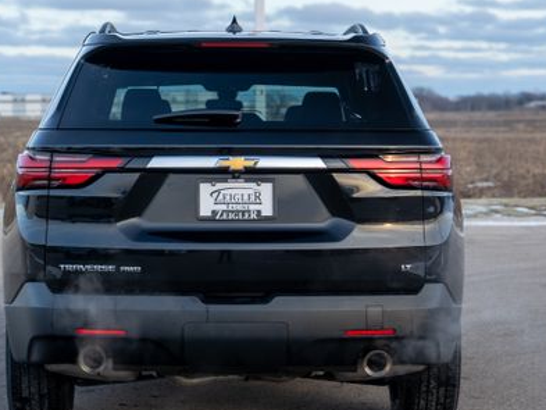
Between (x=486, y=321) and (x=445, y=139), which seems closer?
(x=486, y=321)

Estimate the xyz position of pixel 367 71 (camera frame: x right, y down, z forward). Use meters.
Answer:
(0.42, -0.60, 5.85)

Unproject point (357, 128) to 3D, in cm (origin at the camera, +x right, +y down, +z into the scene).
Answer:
(36, -32, 553)

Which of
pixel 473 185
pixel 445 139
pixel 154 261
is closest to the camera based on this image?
pixel 154 261

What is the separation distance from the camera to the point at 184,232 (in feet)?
17.5

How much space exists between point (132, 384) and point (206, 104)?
7.31 feet

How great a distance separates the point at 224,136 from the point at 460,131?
75.1 metres

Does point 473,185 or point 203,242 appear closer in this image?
point 203,242

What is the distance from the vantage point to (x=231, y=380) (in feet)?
24.5

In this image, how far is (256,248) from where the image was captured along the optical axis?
5324 mm

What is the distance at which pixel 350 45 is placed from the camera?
228 inches

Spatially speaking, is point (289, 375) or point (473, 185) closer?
point (289, 375)

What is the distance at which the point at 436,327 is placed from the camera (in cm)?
550

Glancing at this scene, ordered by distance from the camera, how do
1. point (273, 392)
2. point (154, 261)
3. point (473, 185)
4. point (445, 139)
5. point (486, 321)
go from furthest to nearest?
point (445, 139)
point (473, 185)
point (486, 321)
point (273, 392)
point (154, 261)

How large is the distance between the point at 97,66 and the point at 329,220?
1.31m

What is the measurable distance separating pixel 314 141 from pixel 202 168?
19.2 inches

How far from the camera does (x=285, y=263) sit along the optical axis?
5.34m

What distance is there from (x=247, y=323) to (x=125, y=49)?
141cm

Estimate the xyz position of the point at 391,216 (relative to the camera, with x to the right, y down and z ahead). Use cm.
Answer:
(49, 5, 543)

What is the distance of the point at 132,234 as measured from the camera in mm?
5345

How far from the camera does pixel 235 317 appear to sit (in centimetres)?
531

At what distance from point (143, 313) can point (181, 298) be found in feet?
0.55

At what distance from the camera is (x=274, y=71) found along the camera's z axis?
5853 mm
